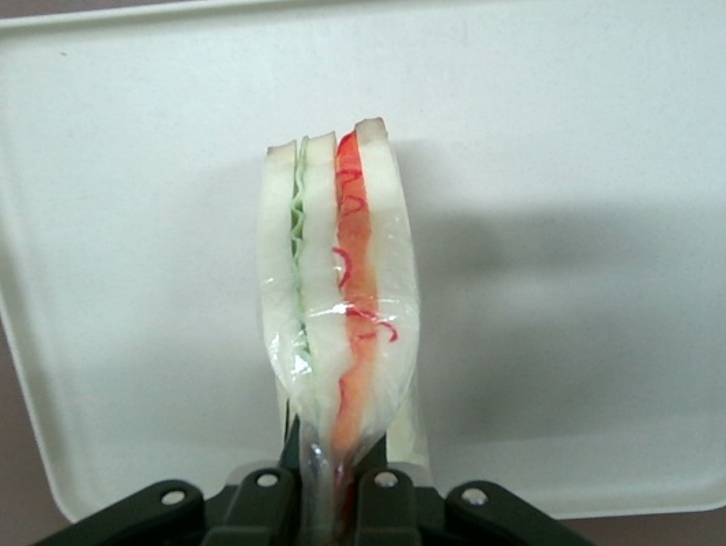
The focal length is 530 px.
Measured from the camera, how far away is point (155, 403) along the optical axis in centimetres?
28.6

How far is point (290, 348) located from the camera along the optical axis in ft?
0.467

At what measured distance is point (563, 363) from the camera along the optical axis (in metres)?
0.266

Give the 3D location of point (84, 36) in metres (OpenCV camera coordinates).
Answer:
(-0.124, -0.105, 0.238)

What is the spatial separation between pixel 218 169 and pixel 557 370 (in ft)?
0.638

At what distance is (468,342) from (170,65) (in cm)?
19.1

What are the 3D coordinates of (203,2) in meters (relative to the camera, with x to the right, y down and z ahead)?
(-0.068, -0.115, 0.226)

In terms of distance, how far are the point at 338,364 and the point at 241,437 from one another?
0.571 feet

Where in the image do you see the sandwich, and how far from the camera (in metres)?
[338,330], 0.142 metres

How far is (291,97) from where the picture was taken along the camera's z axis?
239mm

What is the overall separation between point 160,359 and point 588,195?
0.228 meters

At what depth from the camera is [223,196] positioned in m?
0.253

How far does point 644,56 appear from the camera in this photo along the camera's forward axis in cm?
22.5

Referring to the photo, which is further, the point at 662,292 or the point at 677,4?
the point at 662,292

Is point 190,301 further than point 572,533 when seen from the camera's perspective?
Yes

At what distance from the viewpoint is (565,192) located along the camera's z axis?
9.57 inches

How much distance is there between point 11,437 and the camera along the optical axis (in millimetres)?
299

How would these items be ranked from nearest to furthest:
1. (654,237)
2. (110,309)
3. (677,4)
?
(677,4)
(654,237)
(110,309)
